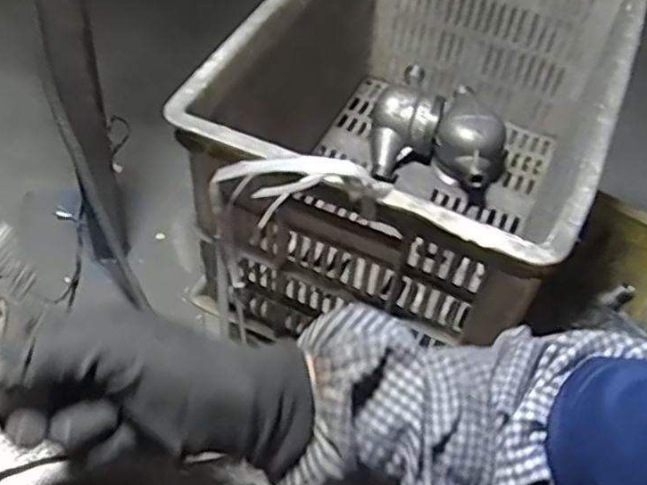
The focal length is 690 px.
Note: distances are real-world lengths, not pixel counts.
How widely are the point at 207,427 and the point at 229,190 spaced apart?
285 millimetres

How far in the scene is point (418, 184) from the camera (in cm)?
87.8

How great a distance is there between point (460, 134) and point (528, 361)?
494 millimetres

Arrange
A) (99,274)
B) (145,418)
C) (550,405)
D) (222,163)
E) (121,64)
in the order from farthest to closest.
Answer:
(121,64), (99,274), (222,163), (550,405), (145,418)

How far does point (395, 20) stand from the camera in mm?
929

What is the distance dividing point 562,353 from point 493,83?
62.5cm

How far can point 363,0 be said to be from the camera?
89.1 cm

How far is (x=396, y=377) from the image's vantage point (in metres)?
0.363

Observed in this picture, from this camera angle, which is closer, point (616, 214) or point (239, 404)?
point (239, 404)

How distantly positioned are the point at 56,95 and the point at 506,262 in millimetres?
616

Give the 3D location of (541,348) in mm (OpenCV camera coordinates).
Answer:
(120, 59, 391)

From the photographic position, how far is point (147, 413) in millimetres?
324

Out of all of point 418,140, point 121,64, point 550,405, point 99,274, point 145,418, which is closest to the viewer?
point 145,418

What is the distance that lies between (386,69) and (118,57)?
625 mm

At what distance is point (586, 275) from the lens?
969 millimetres

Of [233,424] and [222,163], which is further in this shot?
[222,163]

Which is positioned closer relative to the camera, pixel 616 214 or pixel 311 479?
pixel 311 479

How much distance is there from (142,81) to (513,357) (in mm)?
1155

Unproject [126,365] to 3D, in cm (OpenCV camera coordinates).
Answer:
(-9.0, 5.6, 31.4)

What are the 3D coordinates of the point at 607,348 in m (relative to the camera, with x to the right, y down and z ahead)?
(0.156, 0.058, 0.391)

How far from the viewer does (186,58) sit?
171.0 centimetres

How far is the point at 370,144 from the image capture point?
898 millimetres

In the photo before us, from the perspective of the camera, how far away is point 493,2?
0.857 metres
